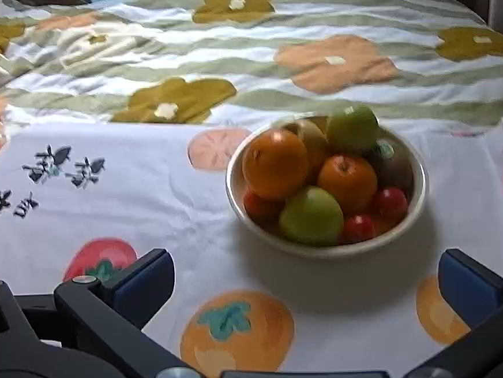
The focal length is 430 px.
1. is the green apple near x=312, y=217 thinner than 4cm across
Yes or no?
no
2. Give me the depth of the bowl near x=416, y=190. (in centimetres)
Close to 42.3cm.
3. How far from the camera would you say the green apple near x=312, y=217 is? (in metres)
Approximately 0.372m.
